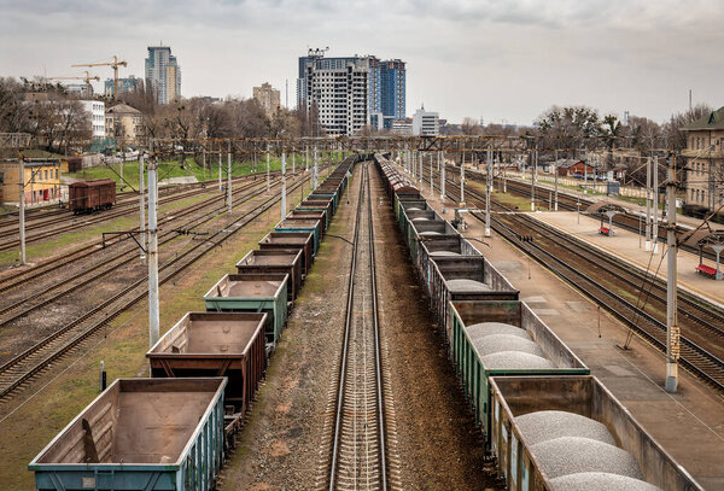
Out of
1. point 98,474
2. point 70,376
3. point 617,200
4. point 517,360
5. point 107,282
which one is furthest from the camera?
point 617,200

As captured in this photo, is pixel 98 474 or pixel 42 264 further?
pixel 42 264

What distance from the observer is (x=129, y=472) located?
1075cm

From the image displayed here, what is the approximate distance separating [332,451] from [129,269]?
25.4 metres

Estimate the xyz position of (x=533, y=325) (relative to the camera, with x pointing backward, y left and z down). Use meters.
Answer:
(-19.86, -5.01, 2.32)

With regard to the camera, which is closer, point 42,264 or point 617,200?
point 42,264

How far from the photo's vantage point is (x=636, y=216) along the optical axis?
65062 mm

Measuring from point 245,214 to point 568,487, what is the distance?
182ft

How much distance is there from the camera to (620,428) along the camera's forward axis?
1292 cm

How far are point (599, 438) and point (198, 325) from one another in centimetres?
1193

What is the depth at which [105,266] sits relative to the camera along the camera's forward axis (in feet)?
126

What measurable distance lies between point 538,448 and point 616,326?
1696cm

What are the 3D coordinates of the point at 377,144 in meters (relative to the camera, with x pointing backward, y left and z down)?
(-56.25, -1.25, -8.37)

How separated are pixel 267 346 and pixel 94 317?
9.24 meters

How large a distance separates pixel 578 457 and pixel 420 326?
1542 centimetres

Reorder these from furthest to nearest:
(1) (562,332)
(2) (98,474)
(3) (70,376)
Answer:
(1) (562,332) → (3) (70,376) → (2) (98,474)

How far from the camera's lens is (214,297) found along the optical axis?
22.4m

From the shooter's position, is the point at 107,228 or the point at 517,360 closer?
the point at 517,360

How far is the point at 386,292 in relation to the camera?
33125 millimetres

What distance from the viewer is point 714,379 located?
834 inches

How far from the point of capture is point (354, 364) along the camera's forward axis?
2219cm

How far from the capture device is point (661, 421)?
18109 mm

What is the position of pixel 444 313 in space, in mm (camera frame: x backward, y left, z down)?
(-23516, -2854, 2333)
